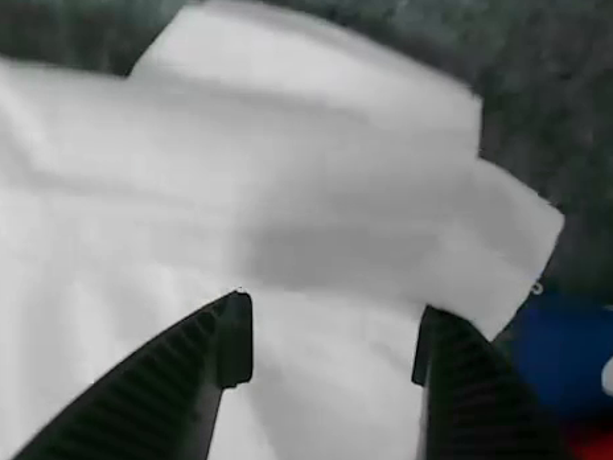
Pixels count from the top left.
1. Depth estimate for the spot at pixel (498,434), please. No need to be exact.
The depth is 9 centimetres.
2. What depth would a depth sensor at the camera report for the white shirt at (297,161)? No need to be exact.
14 centimetres, roughly.
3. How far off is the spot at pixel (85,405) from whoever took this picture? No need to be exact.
Its depth is about 9 centimetres.
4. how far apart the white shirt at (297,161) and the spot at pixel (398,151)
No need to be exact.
Straight line: 2 centimetres.
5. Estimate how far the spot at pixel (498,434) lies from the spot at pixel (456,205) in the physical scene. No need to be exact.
6 centimetres or so.
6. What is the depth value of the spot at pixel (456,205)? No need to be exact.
Estimated at 14 centimetres.
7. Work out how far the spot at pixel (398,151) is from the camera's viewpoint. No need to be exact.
Roughly 13 centimetres from the viewpoint.
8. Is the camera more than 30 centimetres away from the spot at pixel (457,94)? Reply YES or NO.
NO.
